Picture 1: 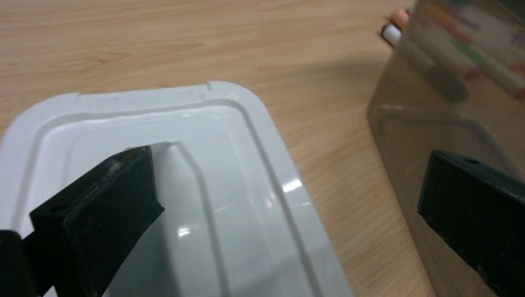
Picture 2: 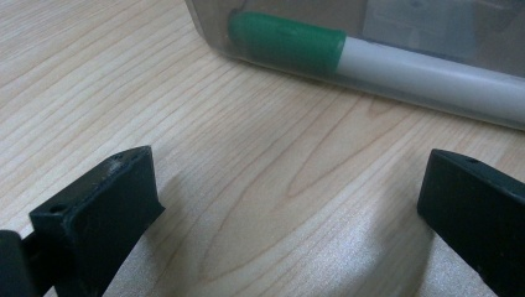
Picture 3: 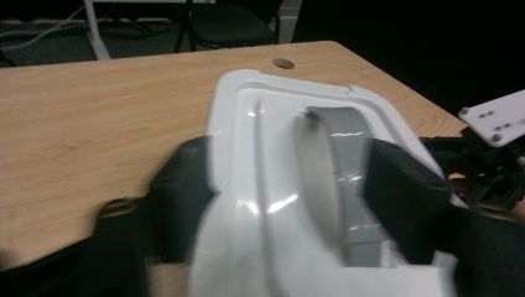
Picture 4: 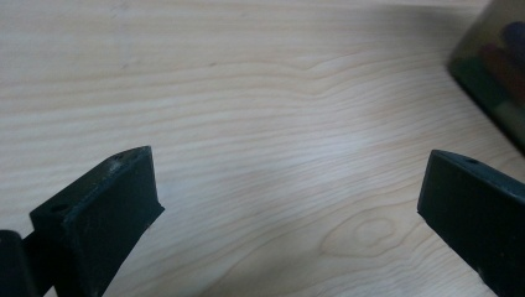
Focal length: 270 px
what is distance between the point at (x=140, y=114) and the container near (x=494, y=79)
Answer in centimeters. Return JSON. {"value_cm": 24.9}
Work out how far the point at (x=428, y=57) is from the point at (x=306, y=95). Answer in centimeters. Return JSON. {"value_cm": 14.0}
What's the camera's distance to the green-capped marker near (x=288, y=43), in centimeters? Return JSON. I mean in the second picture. {"value_cm": 10.6}
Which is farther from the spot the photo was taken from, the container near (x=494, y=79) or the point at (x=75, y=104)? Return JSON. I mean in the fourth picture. {"value": "container near (x=494, y=79)"}
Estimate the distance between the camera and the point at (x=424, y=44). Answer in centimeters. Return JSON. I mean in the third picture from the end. {"value_cm": 12.8}
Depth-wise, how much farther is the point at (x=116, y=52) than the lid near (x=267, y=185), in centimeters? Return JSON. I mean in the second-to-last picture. {"value_cm": 140.6}
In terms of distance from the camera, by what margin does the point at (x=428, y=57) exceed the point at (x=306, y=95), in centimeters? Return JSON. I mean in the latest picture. {"value_cm": 5.7}
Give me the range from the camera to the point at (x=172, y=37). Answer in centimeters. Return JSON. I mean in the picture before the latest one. {"value_cm": 182.7}
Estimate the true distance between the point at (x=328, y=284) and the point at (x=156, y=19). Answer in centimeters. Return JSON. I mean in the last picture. {"value_cm": 20.7}
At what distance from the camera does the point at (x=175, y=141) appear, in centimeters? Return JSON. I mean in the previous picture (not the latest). {"value_cm": 35.2}
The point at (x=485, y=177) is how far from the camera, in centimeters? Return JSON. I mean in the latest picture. {"value_cm": 6.9}
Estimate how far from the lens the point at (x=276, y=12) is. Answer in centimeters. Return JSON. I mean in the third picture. {"value_cm": 130.3}
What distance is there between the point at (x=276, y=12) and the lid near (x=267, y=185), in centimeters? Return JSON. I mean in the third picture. {"value_cm": 132.7}
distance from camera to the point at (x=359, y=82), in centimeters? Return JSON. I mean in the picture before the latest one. {"value_cm": 58.4}
